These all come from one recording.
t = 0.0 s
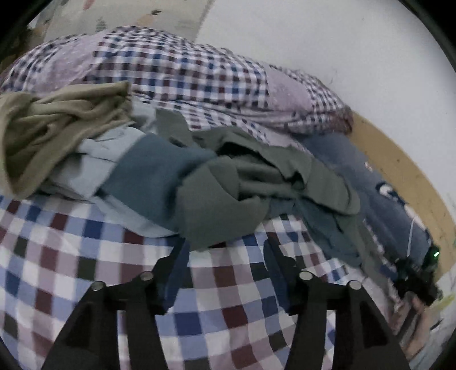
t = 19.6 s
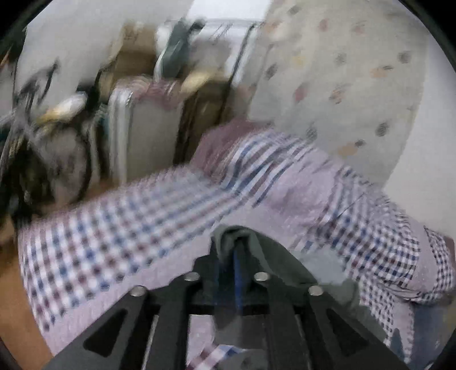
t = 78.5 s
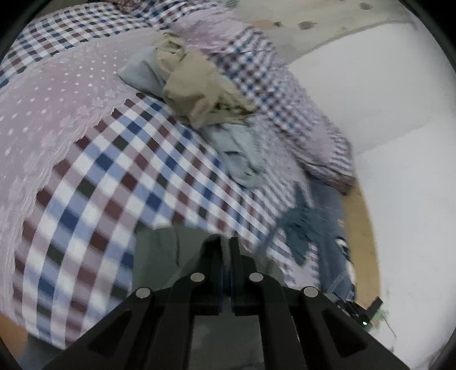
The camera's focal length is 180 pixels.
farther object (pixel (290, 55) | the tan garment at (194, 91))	pixel (290, 55)
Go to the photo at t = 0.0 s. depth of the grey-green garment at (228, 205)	0.183 meters
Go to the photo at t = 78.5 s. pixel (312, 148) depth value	0.882 meters
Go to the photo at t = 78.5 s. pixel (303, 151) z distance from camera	0.915 meters
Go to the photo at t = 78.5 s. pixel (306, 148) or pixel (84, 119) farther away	pixel (306, 148)
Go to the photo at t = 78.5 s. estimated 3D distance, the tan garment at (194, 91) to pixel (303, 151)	0.812 meters
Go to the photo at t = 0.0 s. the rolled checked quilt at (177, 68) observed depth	0.438 meters
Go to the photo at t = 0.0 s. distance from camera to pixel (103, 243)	0.141 meters
